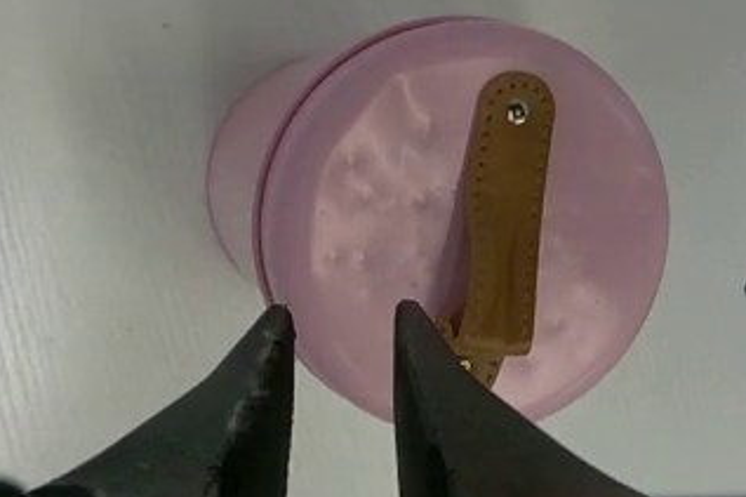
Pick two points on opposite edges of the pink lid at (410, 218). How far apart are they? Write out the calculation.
Physical span ≈ 10.7 cm
Endpoints: (257, 221), (666, 215)
Span in pixels = sqrt((666 - 257)^2 + (221 - 215)^2) = 409 px
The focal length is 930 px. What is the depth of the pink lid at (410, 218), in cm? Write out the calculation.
Depth = focal length * physical span / span in pixels = 930 * 10.7 / 409 = 24.3 cm
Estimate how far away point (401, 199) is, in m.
0.22
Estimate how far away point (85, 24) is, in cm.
35.3
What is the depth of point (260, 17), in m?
0.37
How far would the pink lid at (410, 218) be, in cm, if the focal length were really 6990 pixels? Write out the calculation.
Depth = focal length * physical span / span in pixels = 6990 * 10.7 / 409 = 182.9 cm
